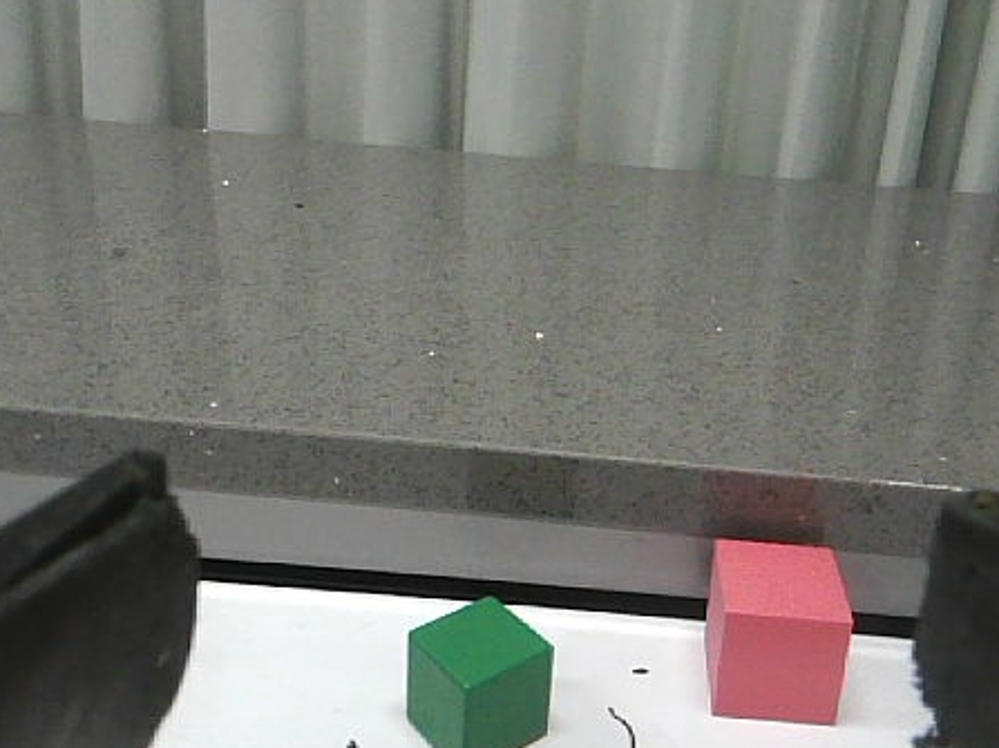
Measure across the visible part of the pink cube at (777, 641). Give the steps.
Actual size: about 8.1 cm
Endpoints: (771, 717), (785, 546)
Apparent size = sqrt((785 - 771)^2 + (717 - 546)^2) = 172 px
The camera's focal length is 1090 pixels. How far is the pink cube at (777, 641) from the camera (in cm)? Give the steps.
Depth = focal length * actual size / apparent size = 1090 * 8.1 / 172 = 51.3 cm
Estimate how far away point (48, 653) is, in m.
0.078
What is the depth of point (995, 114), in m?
1.154
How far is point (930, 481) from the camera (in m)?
0.567
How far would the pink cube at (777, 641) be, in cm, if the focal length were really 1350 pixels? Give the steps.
Depth = focal length * actual size / apparent size = 1350 * 8.1 / 172 = 63.6 cm
